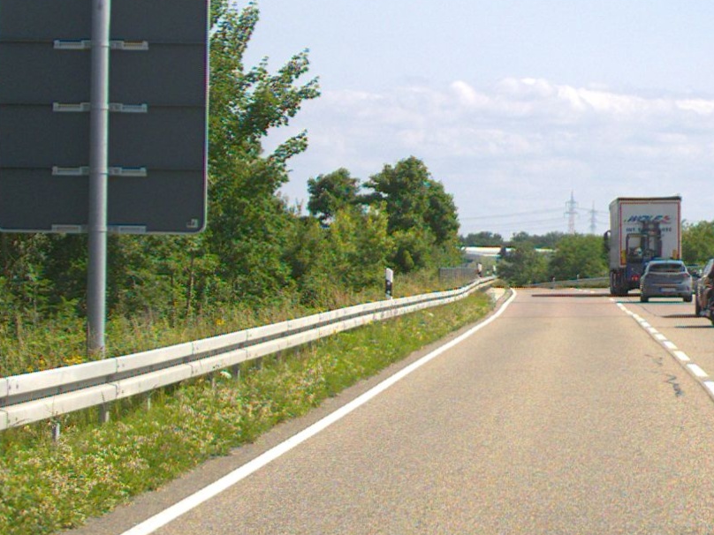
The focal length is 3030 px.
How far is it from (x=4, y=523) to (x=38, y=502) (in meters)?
1.00

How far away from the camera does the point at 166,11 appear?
32192mm

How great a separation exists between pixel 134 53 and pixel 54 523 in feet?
56.5

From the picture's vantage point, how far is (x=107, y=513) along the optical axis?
54.9 ft

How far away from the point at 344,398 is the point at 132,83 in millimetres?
4333

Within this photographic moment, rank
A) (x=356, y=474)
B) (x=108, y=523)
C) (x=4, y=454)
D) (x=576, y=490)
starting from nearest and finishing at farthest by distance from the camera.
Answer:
(x=108, y=523) → (x=4, y=454) → (x=576, y=490) → (x=356, y=474)

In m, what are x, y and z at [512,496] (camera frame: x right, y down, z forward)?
(0.99, 1.45, 19.23)

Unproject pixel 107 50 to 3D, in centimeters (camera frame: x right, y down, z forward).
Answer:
(-264, -228, 3226)

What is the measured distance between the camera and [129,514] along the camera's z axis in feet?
57.7

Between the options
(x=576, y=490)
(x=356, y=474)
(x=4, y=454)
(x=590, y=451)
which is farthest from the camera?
(x=590, y=451)

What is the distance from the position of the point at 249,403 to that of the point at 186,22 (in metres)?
8.66

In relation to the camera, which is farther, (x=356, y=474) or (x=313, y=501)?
(x=356, y=474)

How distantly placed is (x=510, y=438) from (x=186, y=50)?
335 inches

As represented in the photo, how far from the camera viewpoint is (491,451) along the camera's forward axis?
23.3 meters

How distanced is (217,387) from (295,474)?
16.4 ft

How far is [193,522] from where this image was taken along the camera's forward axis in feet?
56.1

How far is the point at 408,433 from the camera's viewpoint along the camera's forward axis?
25.7 m

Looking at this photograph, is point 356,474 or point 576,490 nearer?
point 576,490

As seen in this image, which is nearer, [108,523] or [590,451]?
[108,523]

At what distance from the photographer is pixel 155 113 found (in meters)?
32.2

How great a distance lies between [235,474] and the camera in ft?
69.3

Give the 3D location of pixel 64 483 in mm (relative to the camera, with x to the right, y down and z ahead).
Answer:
(-1585, 1168, 16596)

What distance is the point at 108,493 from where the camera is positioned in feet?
54.5
